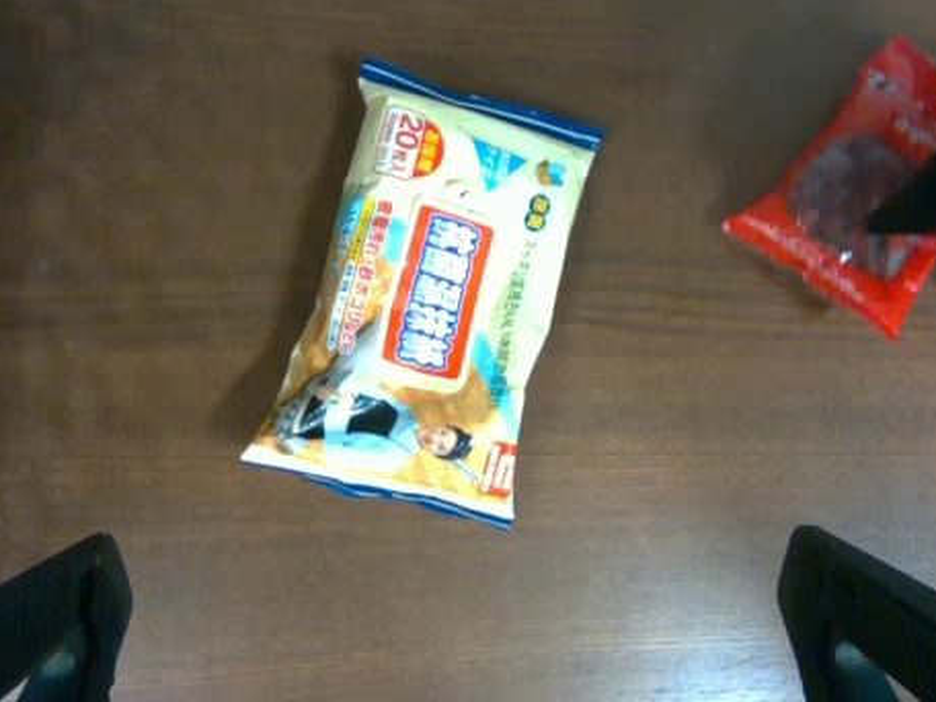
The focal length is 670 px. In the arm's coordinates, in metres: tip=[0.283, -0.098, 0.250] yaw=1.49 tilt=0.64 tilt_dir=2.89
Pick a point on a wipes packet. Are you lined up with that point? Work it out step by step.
Wipes packet: at (391, 425)
Going straight down, the gripper lands at: (394, 484)
Gap right in the picture ~ -0.003 m
Gap up in the picture ~ 0.028 m
Picture right, in the arm's axes = (cos(yaw), sin(yaw)) = (cos(1.49), sin(1.49)) = (0.081, 0.997)
Picture up, in the arm's axes = (-sin(yaw), cos(yaw)) = (-0.997, 0.081)
Move = gap right * picture right + gap up * picture up = -0.003 * (0.081, 0.997) + 0.028 * (-0.997, 0.081) = (-0.028, -0.001) m
Target = tip + move = (0.283, -0.098) + (-0.028, -0.001) = (0.255, -0.099) m
Length of the move = sqrt((-0.028)**2 + (-0.001)**2) = 0.028 m
Lined up (within 0.02 m)? 0.028 >= 0.02, so no
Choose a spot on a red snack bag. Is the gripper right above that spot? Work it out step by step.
Red snack bag: at (906, 107)
Going straight down, the gripper lands at: (394, 484)
Gap right in the picture ~ 0.299 m
Gap up in the picture ~ 0.222 m
Picture right, in the arm's axes = (cos(yaw), sin(yaw)) = (cos(1.49), sin(1.49)) = (0.081, 0.997)
Picture up, in the arm's axes = (-sin(yaw), cos(yaw)) = (-0.997, 0.081)
Move = gap right * picture right + gap up * picture up = 0.299 * (0.081, 0.997) + 0.222 * (-0.997, 0.081) = (-0.197, 0.316) m
Target = tip + move = (0.283, -0.098) + (-0.197, 0.316) = (0.086, 0.218) m
Length of the move = sqrt((-0.197)**2 + 0.316**2) = 0.372 m
Lined up (within 0.02 m)? 0.372 >= 0.02, so no
